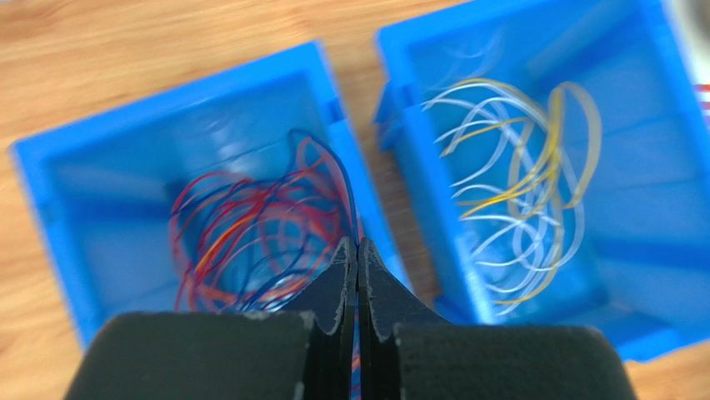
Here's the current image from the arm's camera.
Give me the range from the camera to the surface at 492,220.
28.4 cm
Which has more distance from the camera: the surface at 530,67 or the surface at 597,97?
the surface at 530,67
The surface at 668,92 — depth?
18.9 cm
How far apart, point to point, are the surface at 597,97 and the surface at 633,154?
4.3 cm
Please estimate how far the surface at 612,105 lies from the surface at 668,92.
3.4 cm
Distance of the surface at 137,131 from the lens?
17.5 cm
